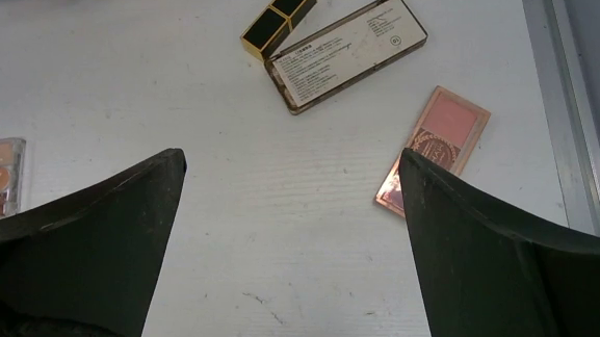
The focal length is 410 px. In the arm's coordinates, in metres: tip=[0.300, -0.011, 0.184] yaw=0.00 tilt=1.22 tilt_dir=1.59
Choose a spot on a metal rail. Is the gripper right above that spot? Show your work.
Metal rail: pixel (548, 47)
Spot straight below the gripper: (315, 210)
Error right in the picture: about 0.199 m
Error up in the picture: about 0.135 m
Picture right, in the arm's axes = (cos(yaw), sin(yaw)) = (cos(0.00), sin(0.00)) = (1.000, 0.000)
Picture up, in the arm's axes = (-sin(yaw), cos(yaw)) = (0.000, 1.000)
Move = error right * picture right + error up * picture up = 0.199 * (1.000, 0.000) + 0.135 * (0.000, 1.000) = (0.199, 0.135) m
Goal = tip + move = (0.300, -0.011) + (0.199, 0.135) = (0.499, 0.124) m
Distance to move = sqrt(0.199^2 + 0.135^2) = 0.240 m
Lined up (within 0.02 m)? 0.240 >= 0.02, so no
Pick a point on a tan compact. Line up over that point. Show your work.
Tan compact: pixel (346, 51)
Spot straight below the gripper: (315, 210)
Error right in the picture: about 0.027 m
Error up in the picture: about 0.125 m
Picture right, in the arm's axes = (cos(yaw), sin(yaw)) = (cos(0.00), sin(0.00)) = (1.000, 0.000)
Picture up, in the arm's axes = (-sin(yaw), cos(yaw)) = (0.000, 1.000)
Move = error right * picture right + error up * picture up = 0.027 * (1.000, 0.000) + 0.125 * (0.000, 1.000) = (0.027, 0.125) m
Goal = tip + move = (0.300, -0.011) + (0.027, 0.125) = (0.327, 0.114) m
Distance to move = sqrt(0.027^2 + 0.125^2) = 0.128 m
Lined up to begin with (within 0.02 m)? 0.128 >= 0.02, so no
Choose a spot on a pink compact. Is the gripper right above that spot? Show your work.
Pink compact: pixel (435, 147)
Spot straight below the gripper: (315, 210)
Error right in the picture: about 0.093 m
Error up in the picture: about 0.047 m
Picture right, in the arm's axes = (cos(yaw), sin(yaw)) = (cos(0.00), sin(0.00)) = (1.000, 0.000)
Picture up, in the arm's axes = (-sin(yaw), cos(yaw)) = (0.000, 1.000)
Move = error right * picture right + error up * picture up = 0.093 * (1.000, 0.000) + 0.047 * (0.000, 1.000) = (0.093, 0.047) m
Goal = tip + move = (0.300, -0.011) + (0.093, 0.047) = (0.393, 0.036) m
Distance to move = sqrt(0.093^2 + 0.047^2) = 0.104 m
Lined up (within 0.02 m)? 0.104 >= 0.02, so no
